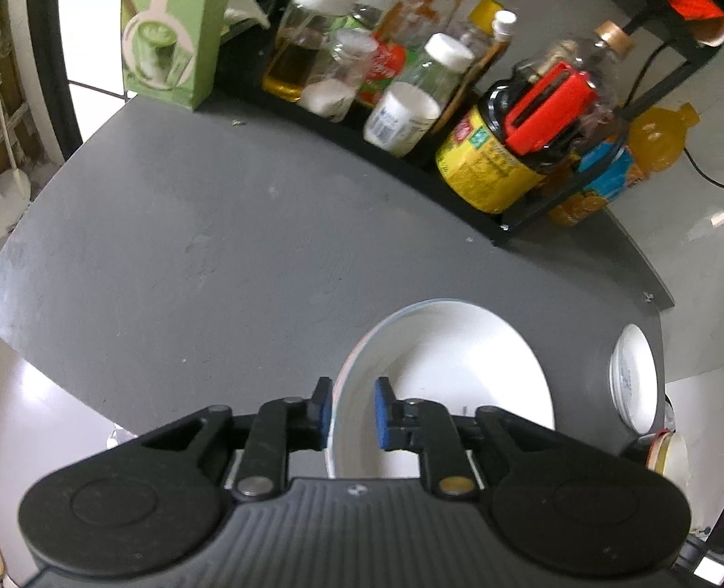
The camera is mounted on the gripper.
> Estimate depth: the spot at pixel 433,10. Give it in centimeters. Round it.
~22 cm
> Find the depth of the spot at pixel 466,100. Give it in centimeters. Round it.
~29 cm
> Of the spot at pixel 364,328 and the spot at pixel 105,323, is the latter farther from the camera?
no
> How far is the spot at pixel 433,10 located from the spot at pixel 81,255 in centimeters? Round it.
~34 cm
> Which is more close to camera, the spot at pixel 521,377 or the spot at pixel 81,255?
the spot at pixel 81,255
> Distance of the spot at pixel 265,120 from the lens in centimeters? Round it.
~29 cm
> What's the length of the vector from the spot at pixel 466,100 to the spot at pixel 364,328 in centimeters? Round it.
~24 cm
